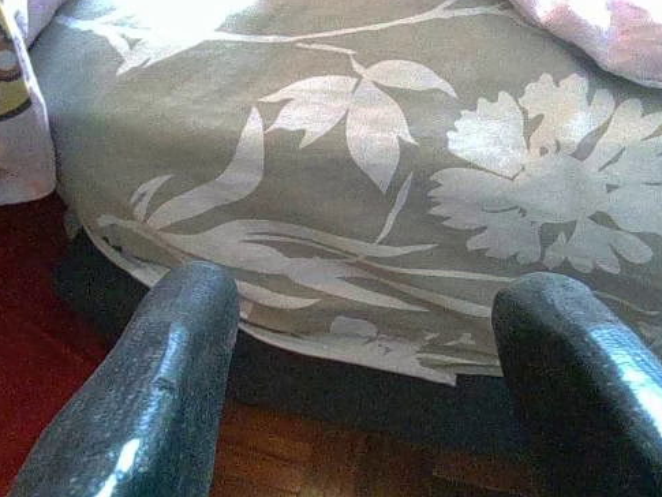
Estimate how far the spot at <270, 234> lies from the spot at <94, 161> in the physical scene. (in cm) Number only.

10.7

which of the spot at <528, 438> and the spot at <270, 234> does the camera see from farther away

spot at <270, 234>

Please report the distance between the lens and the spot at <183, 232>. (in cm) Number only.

32.9

